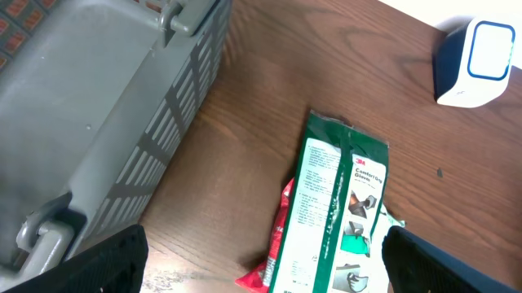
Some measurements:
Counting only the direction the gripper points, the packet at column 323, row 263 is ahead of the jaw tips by 16 cm.
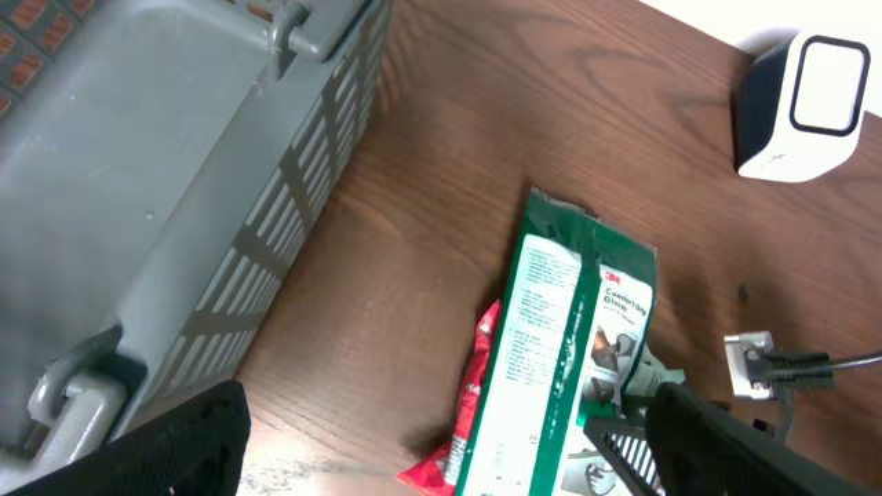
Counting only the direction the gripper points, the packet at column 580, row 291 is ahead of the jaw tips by 24 cm.
